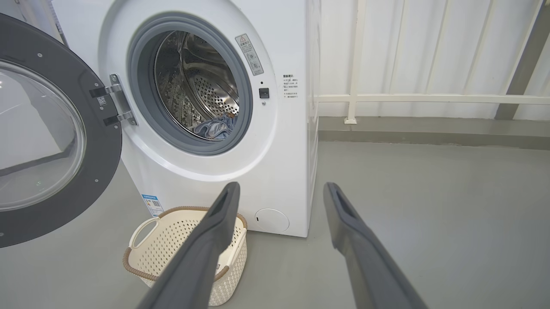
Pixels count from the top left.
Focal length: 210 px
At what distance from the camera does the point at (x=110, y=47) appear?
46.7 centimetres
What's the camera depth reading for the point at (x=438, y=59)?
97.1 centimetres
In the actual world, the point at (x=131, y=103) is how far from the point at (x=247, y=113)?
31.2 centimetres
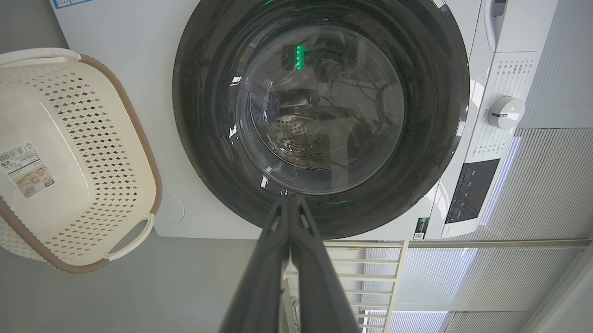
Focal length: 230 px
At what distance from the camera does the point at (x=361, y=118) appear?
39.1 centimetres
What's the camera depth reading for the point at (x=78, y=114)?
36.6 centimetres
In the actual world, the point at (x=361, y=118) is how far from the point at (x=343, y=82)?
6.9 centimetres
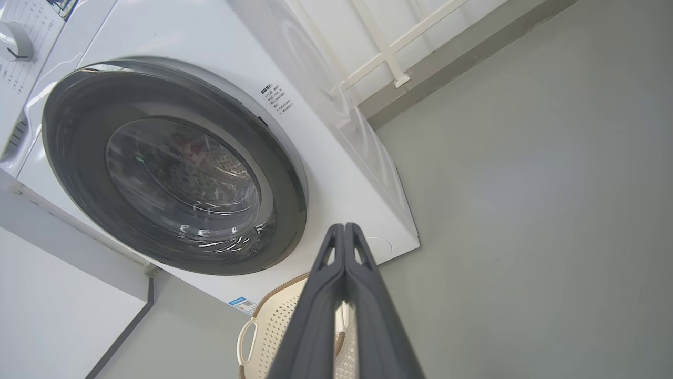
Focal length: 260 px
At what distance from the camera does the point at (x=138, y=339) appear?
133.1 centimetres
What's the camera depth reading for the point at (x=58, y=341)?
128.8 centimetres
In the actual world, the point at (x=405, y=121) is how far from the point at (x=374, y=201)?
66.1 centimetres
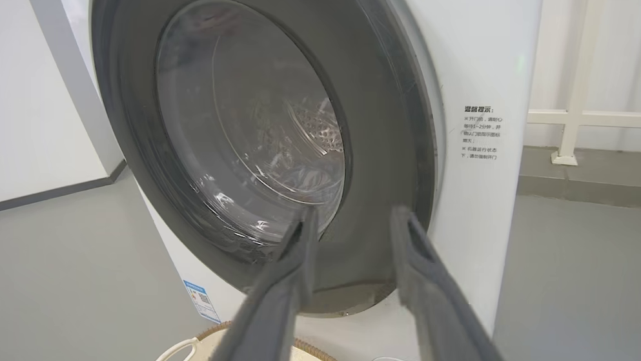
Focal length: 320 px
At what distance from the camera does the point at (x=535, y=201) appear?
91.3 centimetres
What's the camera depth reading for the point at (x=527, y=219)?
84.6 centimetres
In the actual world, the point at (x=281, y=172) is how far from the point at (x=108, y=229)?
101.3 centimetres
